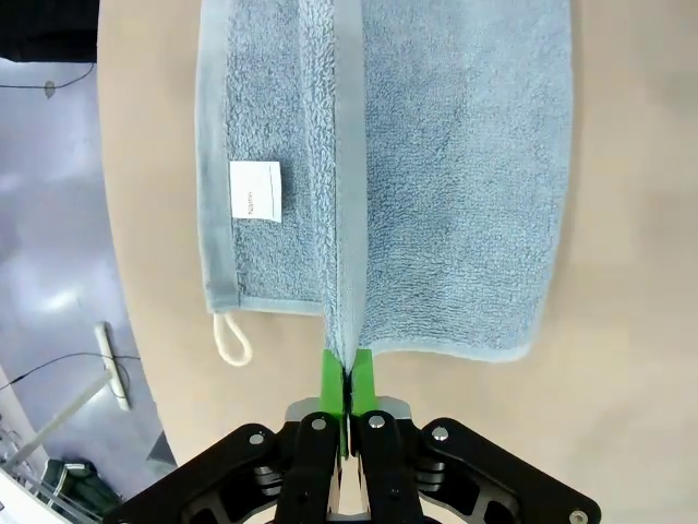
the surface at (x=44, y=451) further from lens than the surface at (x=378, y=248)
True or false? true
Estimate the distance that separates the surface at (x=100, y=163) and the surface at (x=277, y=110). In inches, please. 57.3 inches
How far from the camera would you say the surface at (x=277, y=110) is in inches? 7.2 inches
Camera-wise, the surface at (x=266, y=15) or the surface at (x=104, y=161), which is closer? the surface at (x=266, y=15)
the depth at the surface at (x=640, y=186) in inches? 6.1 inches
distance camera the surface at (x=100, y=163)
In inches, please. 50.0 inches
